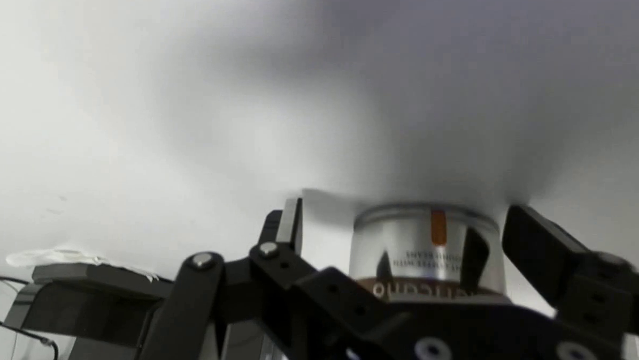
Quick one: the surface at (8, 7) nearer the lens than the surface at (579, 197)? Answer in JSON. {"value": true}
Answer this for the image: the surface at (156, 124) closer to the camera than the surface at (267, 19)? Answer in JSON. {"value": false}
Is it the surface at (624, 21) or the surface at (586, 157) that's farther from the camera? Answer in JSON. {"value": "surface at (586, 157)"}
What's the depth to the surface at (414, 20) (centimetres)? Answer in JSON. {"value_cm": 8.1}
